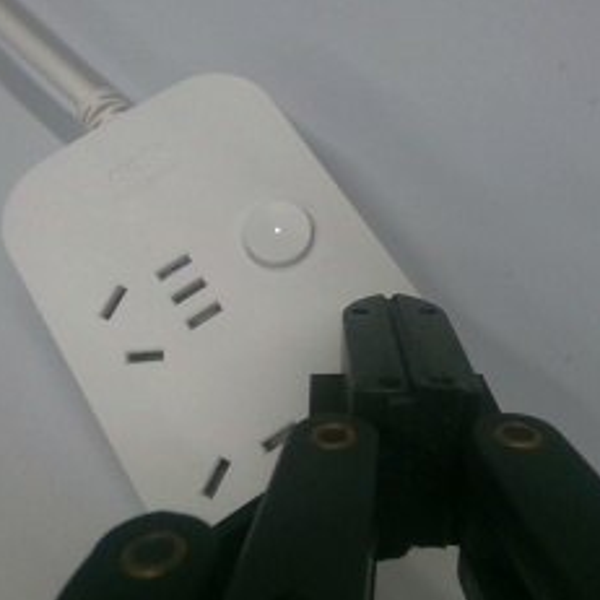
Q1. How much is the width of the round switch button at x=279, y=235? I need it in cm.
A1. 1.5 centimeters

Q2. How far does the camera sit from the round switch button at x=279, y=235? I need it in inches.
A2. 4.6 inches

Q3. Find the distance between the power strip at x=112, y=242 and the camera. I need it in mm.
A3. 120 millimeters

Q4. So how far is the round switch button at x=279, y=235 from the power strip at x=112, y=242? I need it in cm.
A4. 3.6 centimeters

